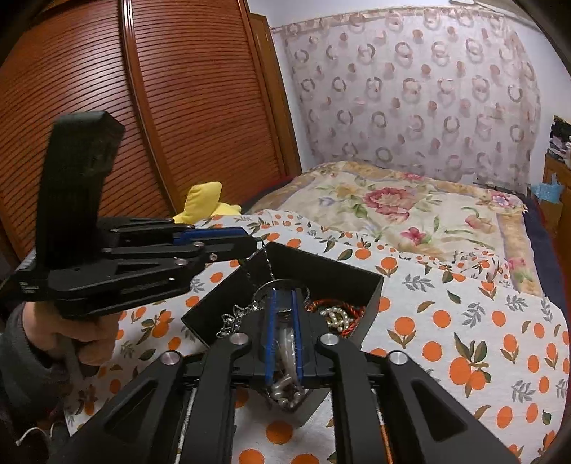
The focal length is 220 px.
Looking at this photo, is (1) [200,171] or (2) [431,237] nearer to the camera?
(2) [431,237]

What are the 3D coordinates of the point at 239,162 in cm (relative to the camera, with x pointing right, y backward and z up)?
(-23.4, -107.7, 35.5)

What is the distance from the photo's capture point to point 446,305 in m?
0.18

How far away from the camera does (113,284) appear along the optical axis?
0.08m

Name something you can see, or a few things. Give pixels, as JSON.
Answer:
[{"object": "pearl necklace", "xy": [286, 394]}]

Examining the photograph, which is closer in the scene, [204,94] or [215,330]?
[215,330]

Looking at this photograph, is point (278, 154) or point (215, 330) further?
point (278, 154)

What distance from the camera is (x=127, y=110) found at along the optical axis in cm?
60.4

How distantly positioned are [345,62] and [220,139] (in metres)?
1.44

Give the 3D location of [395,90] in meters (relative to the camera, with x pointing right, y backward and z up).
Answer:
(0.903, -1.394, 1.179)

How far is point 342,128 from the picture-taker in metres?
1.89

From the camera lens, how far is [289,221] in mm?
718

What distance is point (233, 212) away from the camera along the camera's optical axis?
70.7 centimetres

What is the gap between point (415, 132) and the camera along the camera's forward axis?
4.904 ft

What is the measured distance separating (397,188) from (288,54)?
69.51 inches

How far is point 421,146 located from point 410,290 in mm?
1844

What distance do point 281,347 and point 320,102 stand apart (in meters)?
2.20

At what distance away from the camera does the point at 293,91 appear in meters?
1.93
